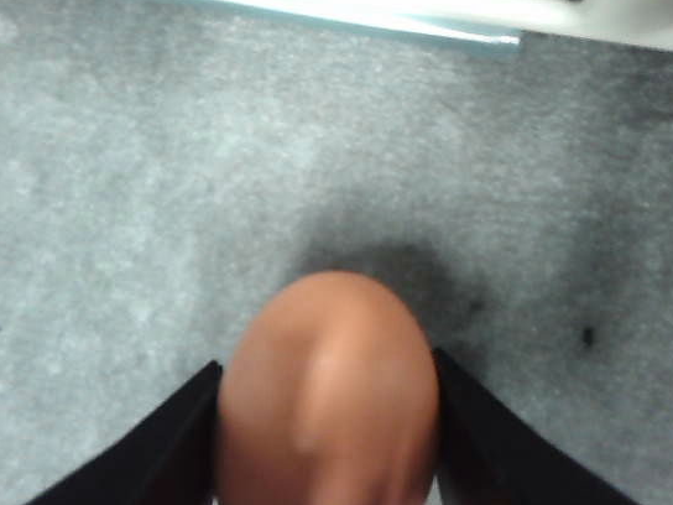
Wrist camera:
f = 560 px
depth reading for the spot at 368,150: 5.2 inches.
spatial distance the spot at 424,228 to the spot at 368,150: 0.9 inches.
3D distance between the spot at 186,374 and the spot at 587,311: 3.7 inches.
